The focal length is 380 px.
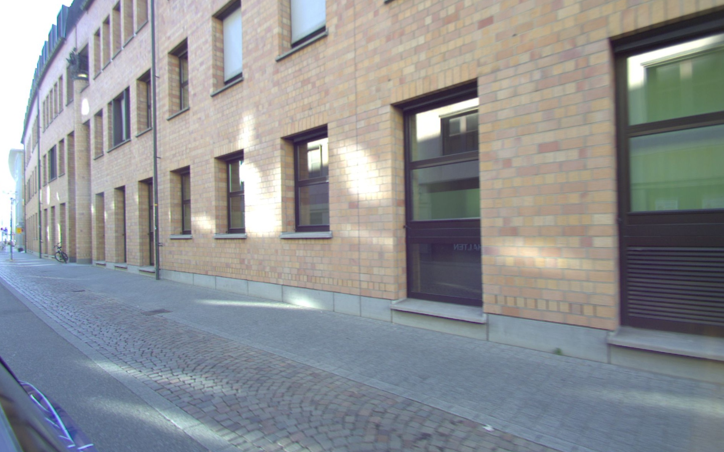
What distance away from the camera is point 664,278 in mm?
4141

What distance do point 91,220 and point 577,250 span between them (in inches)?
836

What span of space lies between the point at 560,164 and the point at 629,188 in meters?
0.77

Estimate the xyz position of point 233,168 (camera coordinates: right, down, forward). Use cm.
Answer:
(-360, -156, 1051)

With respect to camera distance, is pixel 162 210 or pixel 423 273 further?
pixel 162 210

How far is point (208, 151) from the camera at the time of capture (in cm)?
1022

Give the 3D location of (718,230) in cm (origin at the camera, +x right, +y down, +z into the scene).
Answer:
(356, 5, 385)

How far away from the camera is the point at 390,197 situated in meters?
6.16

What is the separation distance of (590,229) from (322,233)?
465 centimetres

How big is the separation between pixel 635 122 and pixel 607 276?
1716mm

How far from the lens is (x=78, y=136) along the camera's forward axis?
783 inches

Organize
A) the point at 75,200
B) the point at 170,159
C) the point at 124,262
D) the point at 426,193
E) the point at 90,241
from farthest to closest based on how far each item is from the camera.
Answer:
the point at 75,200 > the point at 90,241 > the point at 124,262 > the point at 170,159 > the point at 426,193

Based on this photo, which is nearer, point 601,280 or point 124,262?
point 601,280

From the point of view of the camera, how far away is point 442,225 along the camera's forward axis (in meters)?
5.90

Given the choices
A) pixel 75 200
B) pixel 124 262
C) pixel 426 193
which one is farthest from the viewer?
pixel 75 200

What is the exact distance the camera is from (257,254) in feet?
28.6

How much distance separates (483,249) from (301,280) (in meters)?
3.90

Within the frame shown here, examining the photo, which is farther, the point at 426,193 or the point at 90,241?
the point at 90,241

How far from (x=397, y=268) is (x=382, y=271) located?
0.83 feet

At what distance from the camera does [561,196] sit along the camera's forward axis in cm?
446

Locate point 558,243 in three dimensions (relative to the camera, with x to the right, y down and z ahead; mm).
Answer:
(2298, 194, 4488)

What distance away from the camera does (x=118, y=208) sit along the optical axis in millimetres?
16253

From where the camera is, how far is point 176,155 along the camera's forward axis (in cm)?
1165
